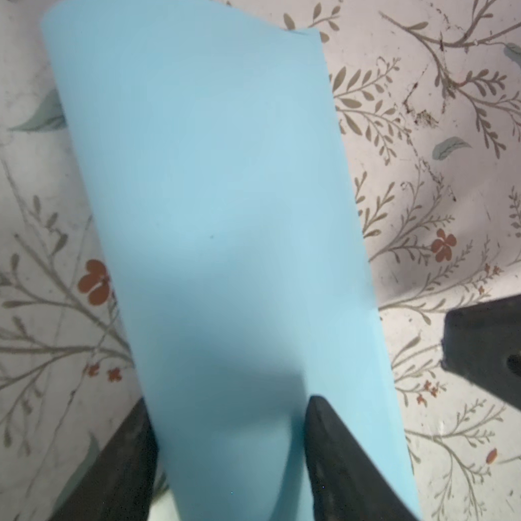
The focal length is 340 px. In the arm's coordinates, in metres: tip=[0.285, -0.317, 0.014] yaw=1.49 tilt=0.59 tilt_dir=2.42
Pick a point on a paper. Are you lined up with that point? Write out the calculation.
Paper: pixel (197, 99)
Where the gripper would land: (213, 396)
Error right in the picture ≈ -0.008 m
Error up in the picture ≈ 0.083 m
Picture right, in the arm's axes = (cos(yaw), sin(yaw)) = (cos(1.49), sin(1.49)) = (0.081, 0.997)
Picture up, in the arm's axes = (-sin(yaw), cos(yaw)) = (-0.997, 0.081)
Move = error right × picture right + error up × picture up = -0.008 × (0.081, 0.997) + 0.083 × (-0.997, 0.081) = (-0.083, -0.001) m
Goal = tip + move = (0.285, -0.317) + (-0.083, -0.001) = (0.202, -0.318) m
Distance to move = √((-0.083)² + (-0.001)²) = 0.083 m
Lined up (within 0.02 m)? 0.083 ≥ 0.02, so no
